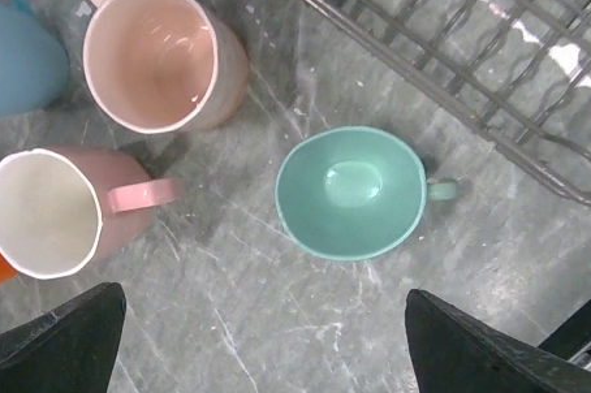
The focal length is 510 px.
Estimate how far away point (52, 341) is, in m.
0.104
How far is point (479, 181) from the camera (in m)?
0.362
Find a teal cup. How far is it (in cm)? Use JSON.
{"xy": [352, 191], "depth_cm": 38.1}
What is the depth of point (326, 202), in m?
0.380
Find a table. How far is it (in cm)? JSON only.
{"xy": [242, 344], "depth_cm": 42.6}
